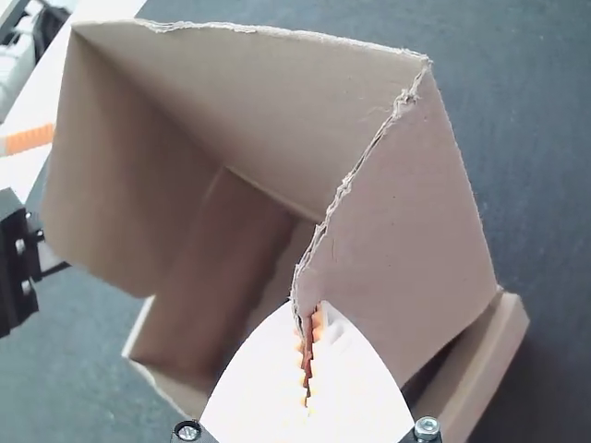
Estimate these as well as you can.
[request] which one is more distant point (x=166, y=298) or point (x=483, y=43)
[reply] point (x=483, y=43)
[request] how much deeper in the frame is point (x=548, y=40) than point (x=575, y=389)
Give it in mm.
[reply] 87
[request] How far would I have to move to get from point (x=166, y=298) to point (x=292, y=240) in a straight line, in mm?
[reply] 98
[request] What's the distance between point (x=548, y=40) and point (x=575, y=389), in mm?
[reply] 256
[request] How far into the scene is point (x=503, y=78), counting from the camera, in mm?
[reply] 327
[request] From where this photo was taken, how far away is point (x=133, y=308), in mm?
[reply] 393
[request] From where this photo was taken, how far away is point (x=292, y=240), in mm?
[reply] 343
